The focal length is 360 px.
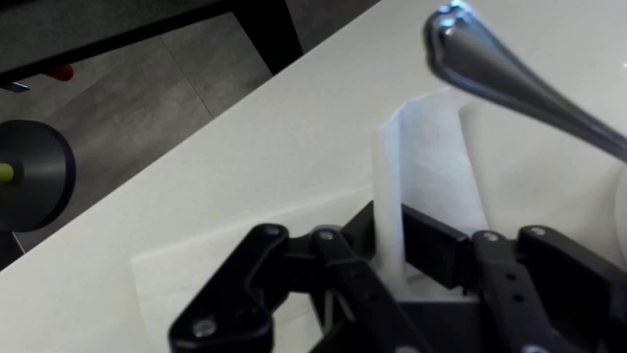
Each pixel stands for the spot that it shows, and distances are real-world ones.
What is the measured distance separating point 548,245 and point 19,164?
1455 mm

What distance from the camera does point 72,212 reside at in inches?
45.89

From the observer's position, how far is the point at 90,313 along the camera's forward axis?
0.19 metres

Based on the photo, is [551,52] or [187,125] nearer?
[551,52]

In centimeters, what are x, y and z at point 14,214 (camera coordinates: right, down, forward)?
(-95.4, 11.4, 113.9)

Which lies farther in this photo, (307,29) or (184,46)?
(184,46)

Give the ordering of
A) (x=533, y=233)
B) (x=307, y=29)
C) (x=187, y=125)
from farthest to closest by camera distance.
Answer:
(x=187, y=125) > (x=307, y=29) > (x=533, y=233)

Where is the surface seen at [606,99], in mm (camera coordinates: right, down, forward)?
(139, -38, 173)

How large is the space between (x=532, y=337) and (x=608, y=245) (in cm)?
13.3

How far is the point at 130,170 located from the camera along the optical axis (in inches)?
45.23

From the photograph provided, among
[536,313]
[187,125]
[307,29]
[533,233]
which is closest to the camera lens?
[536,313]

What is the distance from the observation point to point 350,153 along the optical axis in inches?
7.20

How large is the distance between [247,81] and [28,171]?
2.478 ft

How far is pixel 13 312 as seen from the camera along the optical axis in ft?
0.64

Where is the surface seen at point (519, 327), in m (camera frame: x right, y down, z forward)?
(0.043, 0.032, 0.076)

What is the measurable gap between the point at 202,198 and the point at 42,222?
49.15 inches

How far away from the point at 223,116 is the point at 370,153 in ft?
0.26

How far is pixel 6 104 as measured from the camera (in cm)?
122.9

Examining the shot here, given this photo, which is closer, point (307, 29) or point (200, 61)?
point (307, 29)

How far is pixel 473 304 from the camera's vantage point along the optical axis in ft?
0.31

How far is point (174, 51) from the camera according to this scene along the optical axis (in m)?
1.16

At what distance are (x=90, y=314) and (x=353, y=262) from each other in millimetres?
165

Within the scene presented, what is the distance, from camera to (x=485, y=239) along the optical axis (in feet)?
0.39
